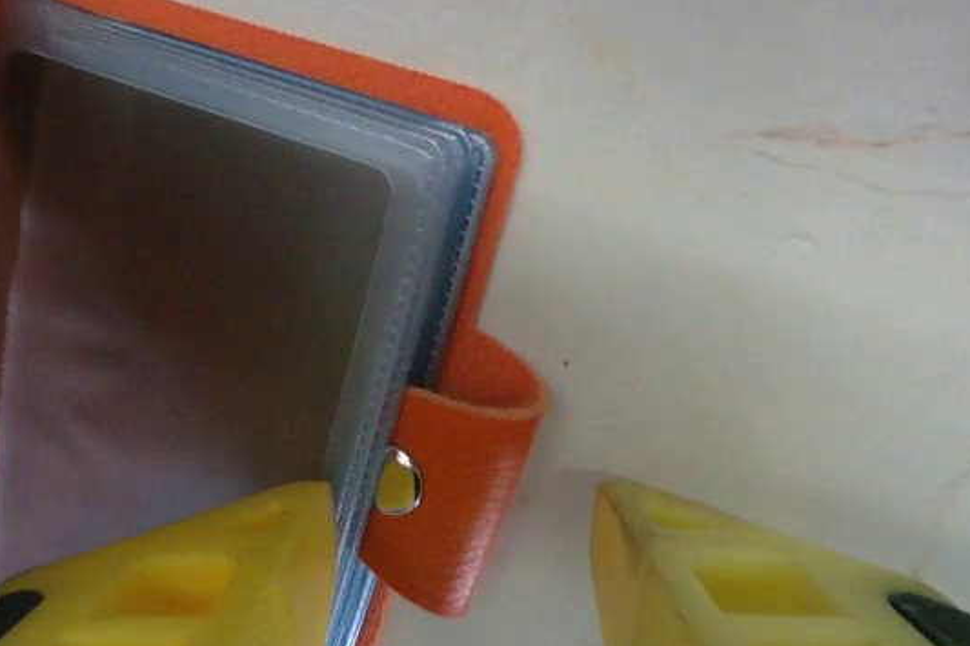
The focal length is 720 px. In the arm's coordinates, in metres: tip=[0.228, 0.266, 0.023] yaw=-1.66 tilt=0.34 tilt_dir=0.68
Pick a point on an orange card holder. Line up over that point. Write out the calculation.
Orange card holder: at (466, 432)
Spot straight below the gripper: (465, 511)
Gap right in the picture ≈ 0.000 m
Gap up in the picture ≈ 0.011 m
Picture right, in the arm's axes = (cos(yaw), sin(yaw)) = (cos(-1.66), sin(-1.66)) = (-0.089, -0.996)
Picture up, in the arm's axes = (-sin(yaw), cos(yaw)) = (0.996, -0.089)
Move = gap right × picture right + gap up × picture up = 0.000 × (-0.089, -0.996) + 0.011 × (0.996, -0.089) = (0.011, -0.001) m
Goal = tip + move = (0.228, 0.266) + (0.011, -0.001) = (0.239, 0.265) m
Length of the move = √(0.011² + (-0.001)²) = 0.011 m
Lined up already (within 0.02 m)? 0.011 < 0.02, so yes
